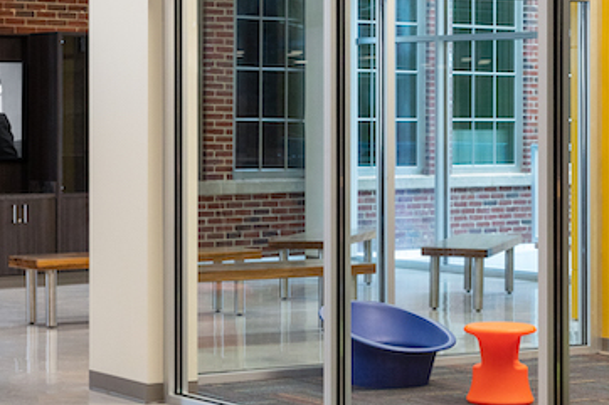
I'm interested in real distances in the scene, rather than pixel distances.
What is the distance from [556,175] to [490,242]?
390mm

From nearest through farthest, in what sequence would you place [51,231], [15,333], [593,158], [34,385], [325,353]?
1. [593,158]
2. [325,353]
3. [34,385]
4. [15,333]
5. [51,231]

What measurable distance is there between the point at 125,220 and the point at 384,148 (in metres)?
1.77

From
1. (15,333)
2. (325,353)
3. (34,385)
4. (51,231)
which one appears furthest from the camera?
(51,231)

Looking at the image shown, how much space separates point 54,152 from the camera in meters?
12.2

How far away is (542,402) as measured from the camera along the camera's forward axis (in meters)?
5.20

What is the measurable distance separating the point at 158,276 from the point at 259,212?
772 millimetres

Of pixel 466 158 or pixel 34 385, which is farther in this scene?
pixel 34 385

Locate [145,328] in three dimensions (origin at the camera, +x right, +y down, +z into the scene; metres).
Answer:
(-0.74, 0.59, 7.05)

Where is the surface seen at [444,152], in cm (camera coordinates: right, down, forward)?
(52, -19, 561)

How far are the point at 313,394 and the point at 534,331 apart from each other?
1340 millimetres

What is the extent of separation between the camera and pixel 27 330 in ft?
31.6

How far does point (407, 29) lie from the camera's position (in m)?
5.71

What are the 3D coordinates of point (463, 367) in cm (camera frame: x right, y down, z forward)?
(58, 60, 560)

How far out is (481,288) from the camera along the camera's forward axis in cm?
549

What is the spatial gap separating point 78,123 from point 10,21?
1.11 m

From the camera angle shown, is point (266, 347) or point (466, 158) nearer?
point (466, 158)

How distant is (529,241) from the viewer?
5.28 meters

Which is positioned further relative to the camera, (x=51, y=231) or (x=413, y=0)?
(x=51, y=231)

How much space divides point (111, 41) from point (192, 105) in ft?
2.00

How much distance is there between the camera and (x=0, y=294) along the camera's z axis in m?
11.5

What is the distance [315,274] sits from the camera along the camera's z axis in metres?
6.21

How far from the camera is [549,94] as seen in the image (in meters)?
5.19
